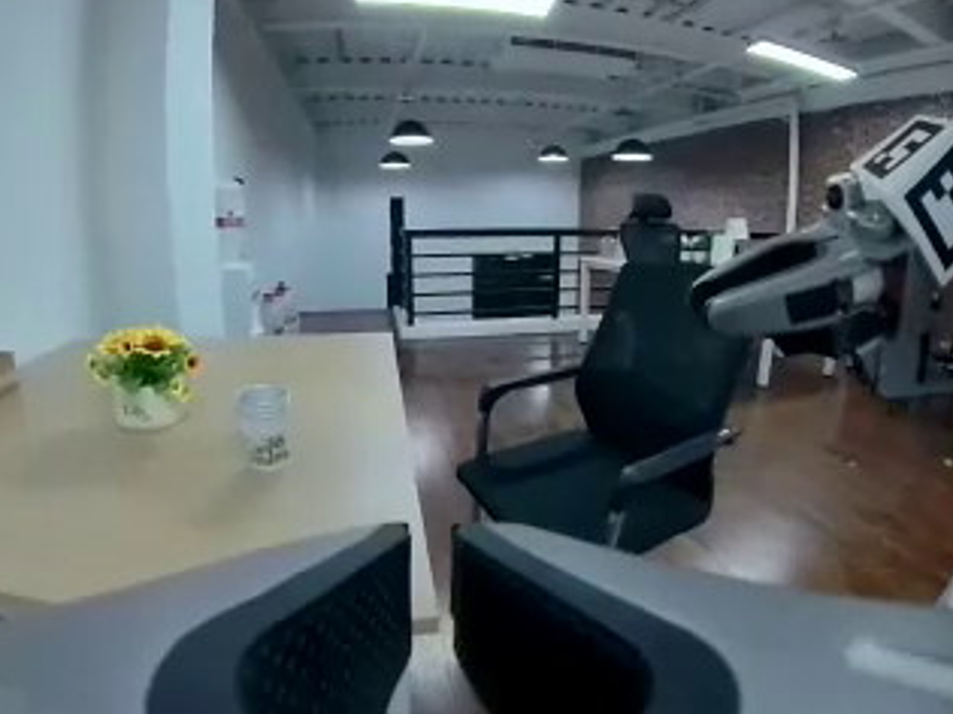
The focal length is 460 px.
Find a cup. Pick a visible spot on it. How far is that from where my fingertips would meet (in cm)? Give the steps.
Where the fingertips would meet: pixel (444, 503), depth ≈ 11.0 cm
Cup: pixel (267, 425), depth ≈ 58.5 cm
Ahead = object depth - fingertip depth = 58.5 - 11.0 = 47.5 cm
Right of the fingertips ≈ -20.2 cm
Down from the fingertips ≈ 12.4 cm
Distance = sqrt(ahead^2 + right^2 + down^2) = sqrt(47.5^2 + (-20.2)^2 + 12.4^2) = 53.1 cm
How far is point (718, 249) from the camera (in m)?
3.125
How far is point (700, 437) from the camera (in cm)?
83.0
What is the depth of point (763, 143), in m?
4.274
